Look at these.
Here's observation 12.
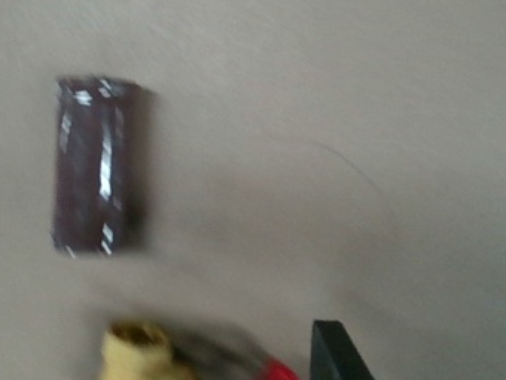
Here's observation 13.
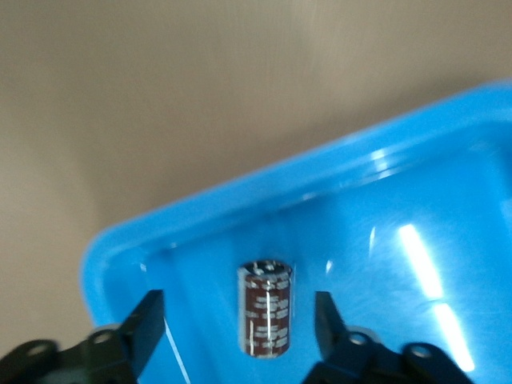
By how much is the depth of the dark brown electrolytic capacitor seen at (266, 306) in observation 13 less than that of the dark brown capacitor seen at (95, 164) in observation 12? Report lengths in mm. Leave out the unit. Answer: 43
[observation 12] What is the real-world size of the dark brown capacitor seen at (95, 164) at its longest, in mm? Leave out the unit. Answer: 63
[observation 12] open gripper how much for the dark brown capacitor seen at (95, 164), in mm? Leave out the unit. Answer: 27
